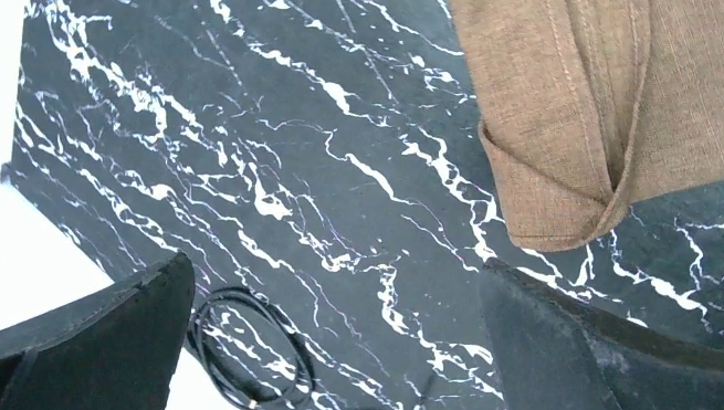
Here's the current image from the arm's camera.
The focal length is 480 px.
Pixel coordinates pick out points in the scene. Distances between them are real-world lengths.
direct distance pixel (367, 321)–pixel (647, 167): 25.0 centimeters
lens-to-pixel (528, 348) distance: 11.1 centimeters
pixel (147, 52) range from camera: 42.9 centimeters
